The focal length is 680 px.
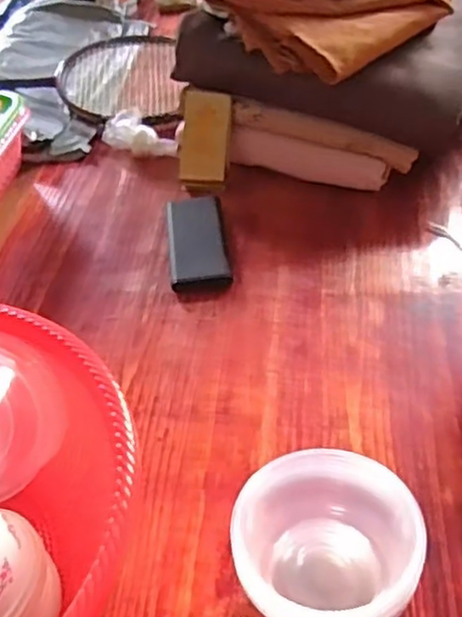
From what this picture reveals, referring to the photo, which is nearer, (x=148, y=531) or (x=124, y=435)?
(x=124, y=435)

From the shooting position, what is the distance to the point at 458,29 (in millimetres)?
800

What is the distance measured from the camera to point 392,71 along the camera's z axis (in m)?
0.75

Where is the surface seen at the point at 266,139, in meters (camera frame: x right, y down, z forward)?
(0.041, -0.196, 0.809)

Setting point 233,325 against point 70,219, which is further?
point 70,219

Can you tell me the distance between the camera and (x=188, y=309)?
681 millimetres

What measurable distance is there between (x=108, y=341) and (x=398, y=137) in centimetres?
39.5

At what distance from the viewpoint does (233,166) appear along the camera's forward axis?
2.704 feet

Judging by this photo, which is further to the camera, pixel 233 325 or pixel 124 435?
pixel 233 325

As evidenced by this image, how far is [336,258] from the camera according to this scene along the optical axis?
2.373ft

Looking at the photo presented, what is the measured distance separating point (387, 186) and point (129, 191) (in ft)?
1.01

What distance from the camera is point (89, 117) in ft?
3.18

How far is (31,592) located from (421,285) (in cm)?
46.3

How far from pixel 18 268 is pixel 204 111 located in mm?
283

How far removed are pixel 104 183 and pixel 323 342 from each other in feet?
1.27

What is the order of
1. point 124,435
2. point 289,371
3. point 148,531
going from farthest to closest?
point 289,371, point 148,531, point 124,435

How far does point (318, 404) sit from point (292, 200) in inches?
11.60

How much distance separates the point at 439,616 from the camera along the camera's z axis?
0.45 metres

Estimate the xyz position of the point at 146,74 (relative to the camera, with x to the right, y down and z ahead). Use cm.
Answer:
(-13.1, -35.9, 107.1)

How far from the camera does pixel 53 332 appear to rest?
1.645ft

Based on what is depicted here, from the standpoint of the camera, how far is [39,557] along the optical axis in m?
0.43

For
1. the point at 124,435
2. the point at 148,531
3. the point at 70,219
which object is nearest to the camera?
the point at 124,435

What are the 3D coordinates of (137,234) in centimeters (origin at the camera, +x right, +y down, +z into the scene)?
(-10.7, -8.4, 77.9)
